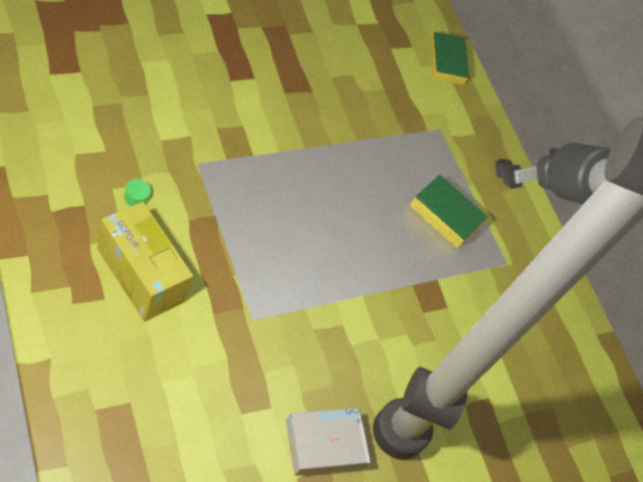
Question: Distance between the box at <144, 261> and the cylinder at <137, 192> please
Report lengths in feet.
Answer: 0.5 feet

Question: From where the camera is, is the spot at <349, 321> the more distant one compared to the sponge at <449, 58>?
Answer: No

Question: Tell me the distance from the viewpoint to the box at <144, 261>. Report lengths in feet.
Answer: 3.8 feet

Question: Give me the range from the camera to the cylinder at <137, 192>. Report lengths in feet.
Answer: 4.2 feet

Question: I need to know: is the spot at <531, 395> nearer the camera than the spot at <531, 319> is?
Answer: No

